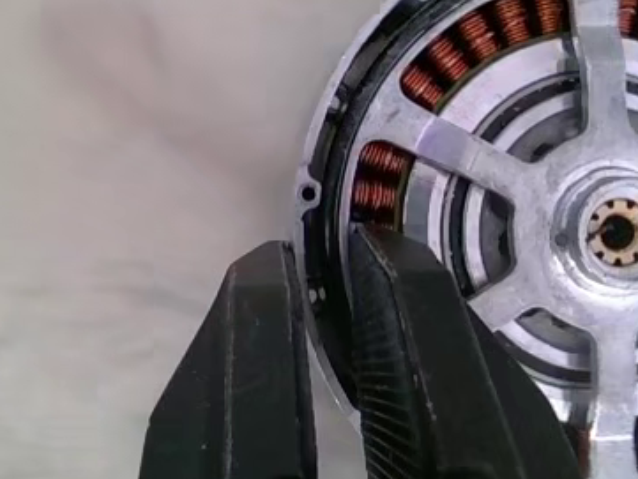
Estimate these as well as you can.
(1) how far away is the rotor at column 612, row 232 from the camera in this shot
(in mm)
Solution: about 112 mm
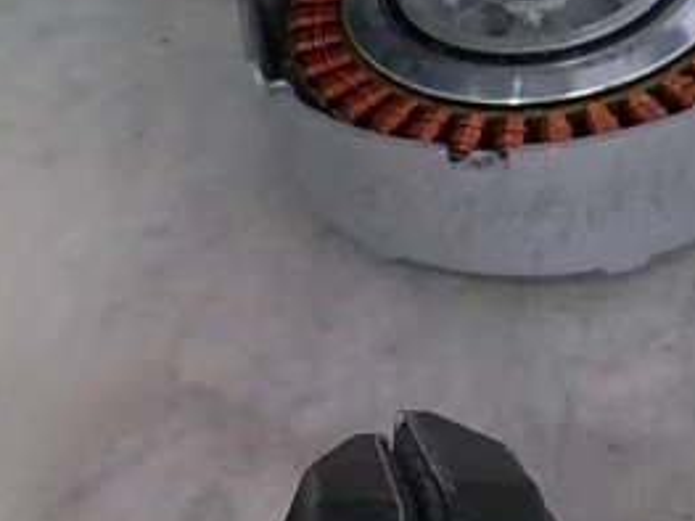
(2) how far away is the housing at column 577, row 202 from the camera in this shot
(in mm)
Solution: about 141 mm
